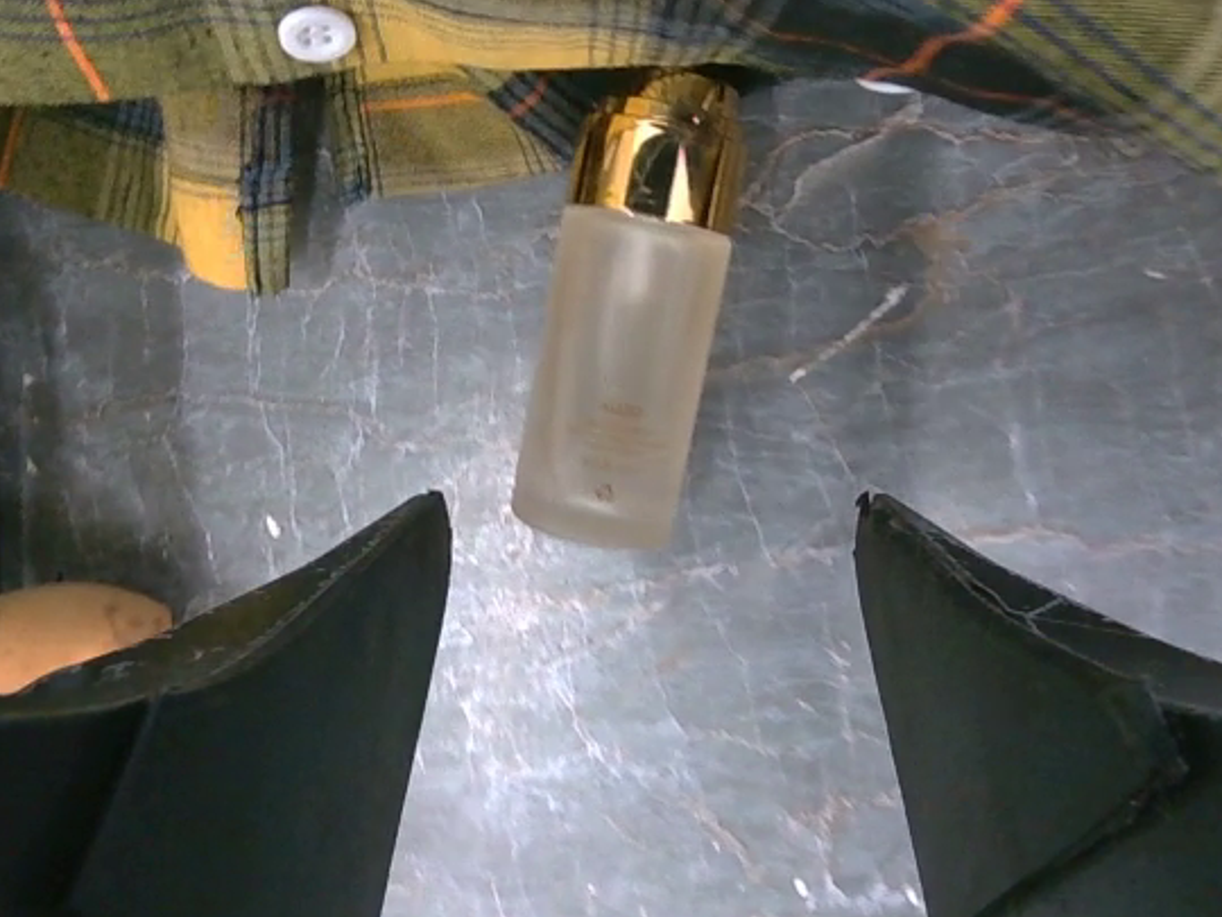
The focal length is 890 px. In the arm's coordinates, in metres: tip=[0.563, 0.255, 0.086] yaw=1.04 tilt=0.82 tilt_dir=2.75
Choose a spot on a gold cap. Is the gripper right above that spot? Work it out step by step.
Gold cap: at (657, 155)
Spot straight below the gripper: (678, 470)
Gap right in the picture ≈ -0.004 m
Gap up in the picture ≈ 0.065 m
Picture right, in the arm's axes = (cos(yaw), sin(yaw)) = (cos(1.04), sin(1.04)) = (0.506, 0.862)
Picture up, in the arm's axes = (-sin(yaw), cos(yaw)) = (-0.862, 0.506)
Move = gap right × picture right + gap up × picture up = -0.004 × (0.506, 0.862) + 0.065 × (-0.862, 0.506) = (-0.058, 0.029) m
Goal = tip + move = (0.563, 0.255) + (-0.058, 0.029) = (0.505, 0.284) m
Length of the move = √((-0.058)² + 0.029²) = 0.065 m
Lined up (within 0.02 m)? 0.065 ≥ 0.02, so no
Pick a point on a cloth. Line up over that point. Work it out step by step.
Cloth: at (1186, 5)
Spot straight below the gripper: (678, 470)
Gap right in the picture ≈ 0.068 m
Gap up in the picture ≈ 0.066 m
Picture right, in the arm's axes = (cos(yaw), sin(yaw)) = (cos(1.04), sin(1.04)) = (0.506, 0.862)
Picture up, in the arm's axes = (-sin(yaw), cos(yaw)) = (-0.862, 0.506)
Move = gap right × picture right + gap up × picture up = 0.068 × (0.506, 0.862) + 0.066 × (-0.862, 0.506) = (-0.022, 0.092) m
Goal = tip + move = (0.563, 0.255) + (-0.022, 0.092) = (0.541, 0.347) m
Length of the move = √((-0.022)² + 0.092²) = 0.095 m
Lined up already (within 0.02 m)? 0.095 ≥ 0.02, so no
